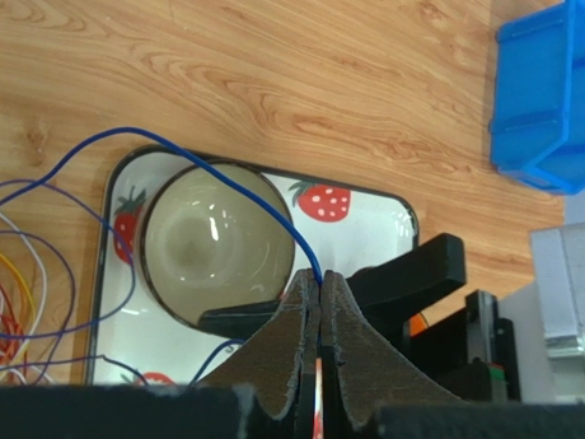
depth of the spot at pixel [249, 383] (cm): 8
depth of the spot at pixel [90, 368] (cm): 41
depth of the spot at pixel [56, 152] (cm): 42
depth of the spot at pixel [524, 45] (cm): 73
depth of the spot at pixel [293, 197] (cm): 54
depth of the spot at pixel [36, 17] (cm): 41
